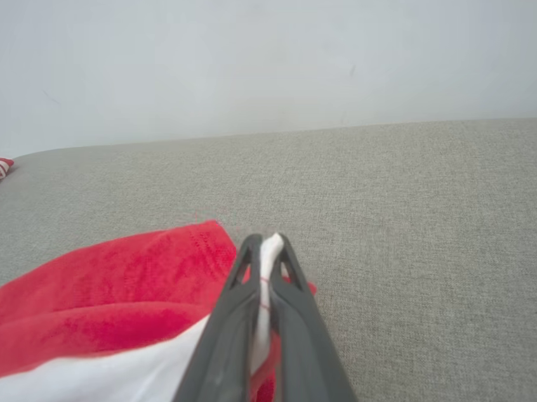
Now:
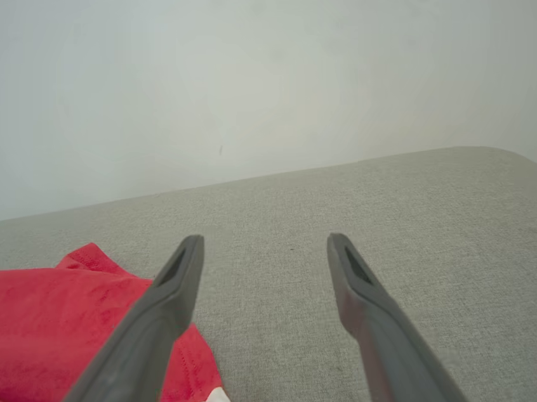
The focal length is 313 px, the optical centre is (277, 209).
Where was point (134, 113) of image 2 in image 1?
[242, 16]
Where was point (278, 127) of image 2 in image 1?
[447, 44]
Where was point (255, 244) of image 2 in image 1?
[455, 278]
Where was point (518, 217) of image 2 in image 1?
out of view
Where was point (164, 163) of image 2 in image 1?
[274, 88]
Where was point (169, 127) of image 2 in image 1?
[287, 38]
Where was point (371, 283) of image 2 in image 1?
on the gripper
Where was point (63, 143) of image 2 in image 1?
[158, 55]
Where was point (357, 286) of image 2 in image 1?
on the gripper
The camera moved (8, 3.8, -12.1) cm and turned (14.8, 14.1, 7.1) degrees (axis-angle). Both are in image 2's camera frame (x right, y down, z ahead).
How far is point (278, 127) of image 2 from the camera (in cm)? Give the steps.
Match in image 1: (447, 44)
Lens distortion: small
Corrected for the turn = (447, 44) rotated by (-14.8, -14.1, -7.1) degrees = (334, 134)
Shift in x = 334 - 278 = 56 px
Pixels from centre = 334 - 277 = 57 px
Depth = (focal length * move right - pixels from centre * move ahead) / shift = (313 * 8 - 57 * (-12.1)) / 56 = (2504 - (-689.7)) / 56 = 3193.7 / 56 = 57.0 cm
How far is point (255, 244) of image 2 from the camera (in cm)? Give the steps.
Match in image 1: (455, 278)
Lens distortion: small
Corrected for the turn = (455, 278) rotated by (-14.8, -14.1, -7.1) degrees = (385, 339)
Shift in x = 385 - 255 = 130 px
Pixels from centre = 385 - 277 = 108 px
Depth = (focal length * move right - pixels from centre * move ahead) / shift = (313 * 8 - 108 * (-12.1)) / 130 = (2504 - (-1306.8)) / 130 = 3810.8 / 130 = 29.3 cm
